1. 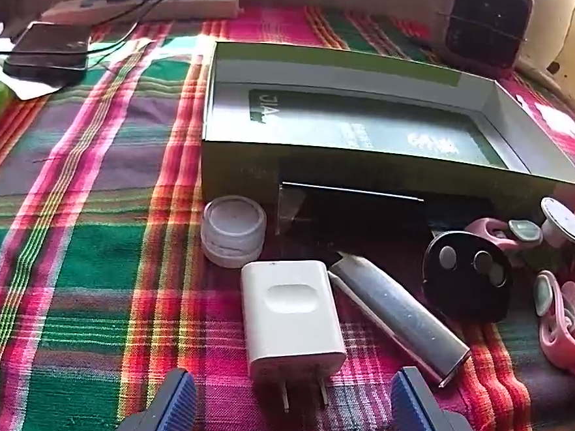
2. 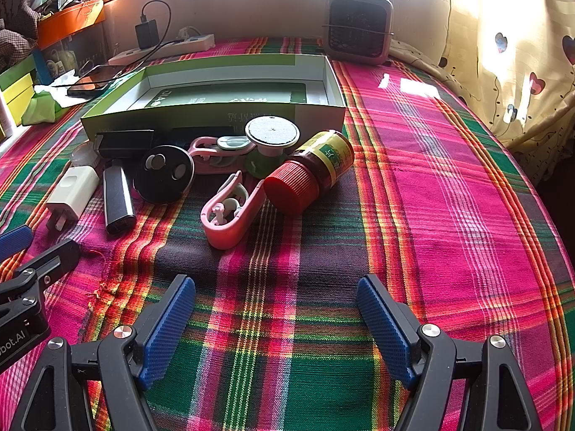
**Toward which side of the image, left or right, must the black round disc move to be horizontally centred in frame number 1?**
left

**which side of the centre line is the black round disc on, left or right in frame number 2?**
left

